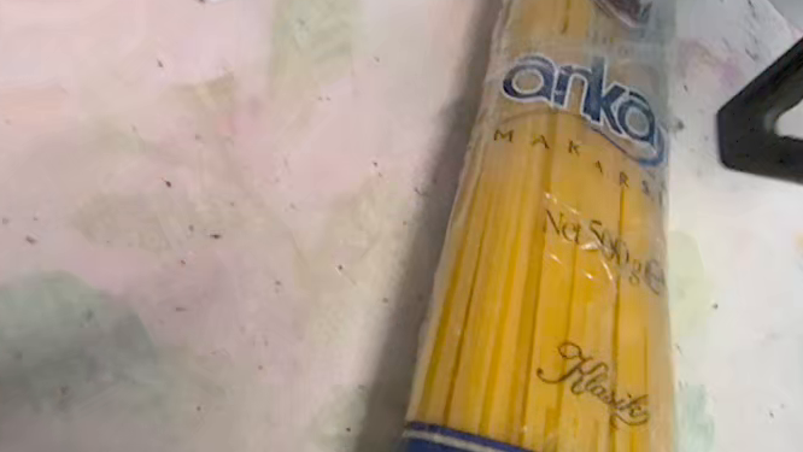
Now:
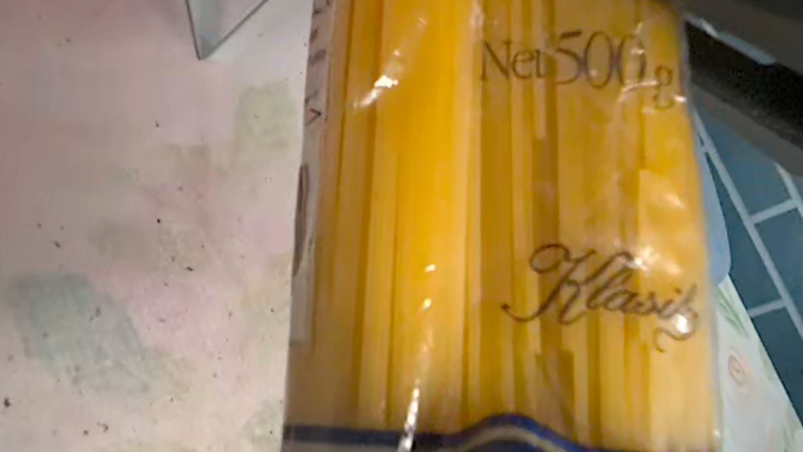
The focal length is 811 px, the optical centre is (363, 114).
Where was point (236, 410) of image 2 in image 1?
[299, 416]
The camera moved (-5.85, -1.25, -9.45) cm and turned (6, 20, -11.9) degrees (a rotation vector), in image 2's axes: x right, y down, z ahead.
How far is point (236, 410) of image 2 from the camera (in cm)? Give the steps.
In image 1: (299, 416)
Lens distortion: small, but non-square pixels can throw off triangulation
Estimated depth ≈ 27.4 cm
